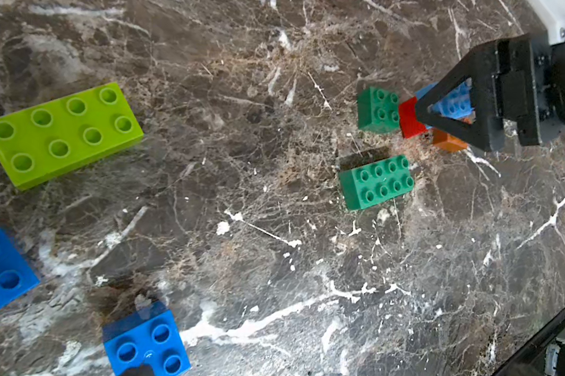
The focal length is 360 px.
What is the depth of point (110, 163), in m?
0.21
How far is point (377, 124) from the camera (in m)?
0.31
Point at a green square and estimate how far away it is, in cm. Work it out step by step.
Location: (375, 103)
Opposite edges: (357, 110), (397, 110)
Apparent size = 397 - 357 = 40 px
Physical size: about 3.7 cm
Depth = focal length * physical size / apparent size = 360 * 3.7 / 40 = 33.3 cm
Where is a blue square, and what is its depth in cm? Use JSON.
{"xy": [453, 107], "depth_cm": 29.7}
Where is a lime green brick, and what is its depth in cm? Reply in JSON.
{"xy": [50, 138], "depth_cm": 18.1}
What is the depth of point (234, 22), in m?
0.27
